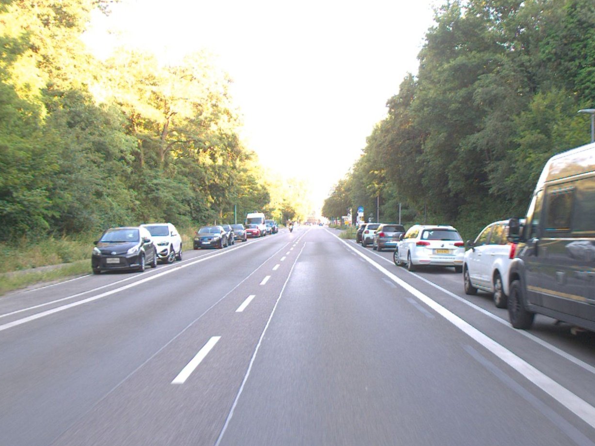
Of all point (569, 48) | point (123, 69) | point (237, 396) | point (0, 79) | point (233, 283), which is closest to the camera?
point (237, 396)

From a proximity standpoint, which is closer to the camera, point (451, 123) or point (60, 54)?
point (451, 123)

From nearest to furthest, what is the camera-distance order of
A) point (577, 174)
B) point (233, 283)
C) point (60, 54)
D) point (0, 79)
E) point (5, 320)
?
point (577, 174)
point (5, 320)
point (233, 283)
point (0, 79)
point (60, 54)

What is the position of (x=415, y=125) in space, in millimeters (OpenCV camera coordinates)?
(6829, -5348, 44773)

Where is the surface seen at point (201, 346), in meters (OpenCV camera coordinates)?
(-1.19, 1.47, 9.79)

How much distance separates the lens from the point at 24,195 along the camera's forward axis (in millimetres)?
32429

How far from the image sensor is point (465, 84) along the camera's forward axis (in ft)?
156

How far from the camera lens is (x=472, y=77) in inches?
1715

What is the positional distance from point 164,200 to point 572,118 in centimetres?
4510

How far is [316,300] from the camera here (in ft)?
50.5

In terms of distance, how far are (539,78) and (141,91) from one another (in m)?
37.6

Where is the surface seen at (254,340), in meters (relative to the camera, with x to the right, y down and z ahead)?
(-0.57, 1.46, 10.26)

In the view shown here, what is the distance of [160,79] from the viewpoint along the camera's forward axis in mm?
66996

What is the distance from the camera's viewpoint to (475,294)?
56.3 ft

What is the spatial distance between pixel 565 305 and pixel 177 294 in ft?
33.1

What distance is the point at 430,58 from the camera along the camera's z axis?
4623 centimetres

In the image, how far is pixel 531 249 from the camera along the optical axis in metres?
11.1

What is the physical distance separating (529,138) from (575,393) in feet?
88.6

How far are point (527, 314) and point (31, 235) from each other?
2816cm

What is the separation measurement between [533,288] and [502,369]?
2.86 meters

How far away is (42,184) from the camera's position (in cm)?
3458

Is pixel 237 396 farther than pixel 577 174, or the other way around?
pixel 577 174

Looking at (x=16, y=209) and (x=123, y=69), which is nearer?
(x=16, y=209)
